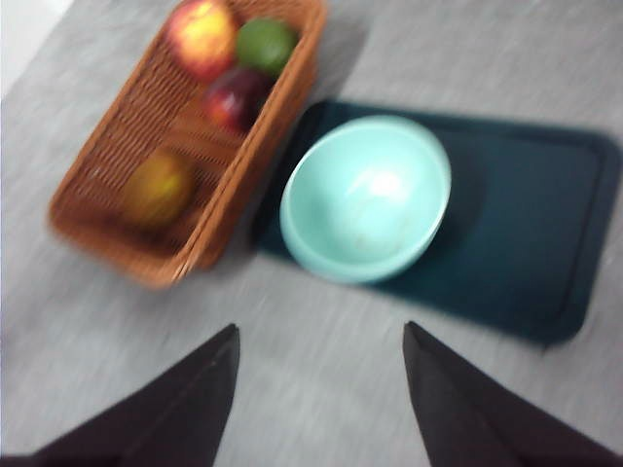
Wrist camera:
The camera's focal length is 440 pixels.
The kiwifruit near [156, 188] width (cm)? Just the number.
7.7
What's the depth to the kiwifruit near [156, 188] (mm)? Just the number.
401
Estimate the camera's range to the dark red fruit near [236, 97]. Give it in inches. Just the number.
15.5
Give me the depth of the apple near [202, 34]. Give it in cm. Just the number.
43.6
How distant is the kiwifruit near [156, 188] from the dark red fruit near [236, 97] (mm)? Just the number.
110
